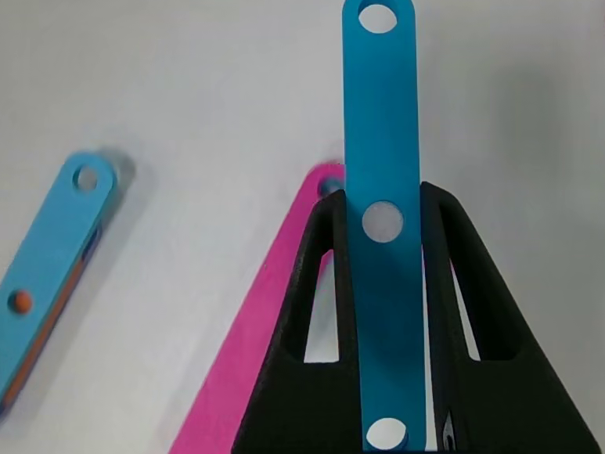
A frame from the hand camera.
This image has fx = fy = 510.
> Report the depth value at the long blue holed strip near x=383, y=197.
The long blue holed strip near x=383, y=197 lies at roughly 12.7cm from the camera.
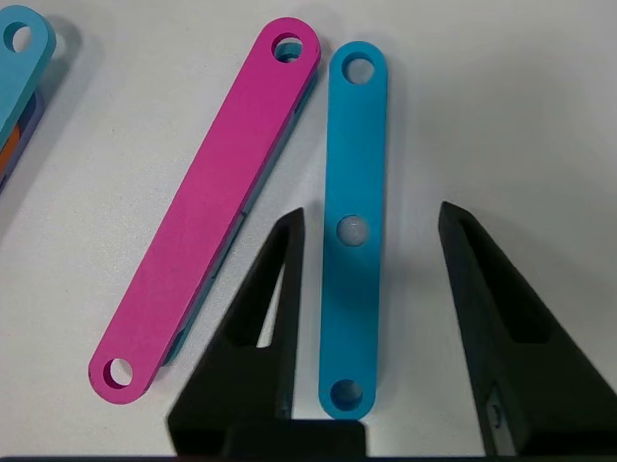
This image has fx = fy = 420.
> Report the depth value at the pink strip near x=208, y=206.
The pink strip near x=208, y=206 lies at roughly 13.0cm from the camera.
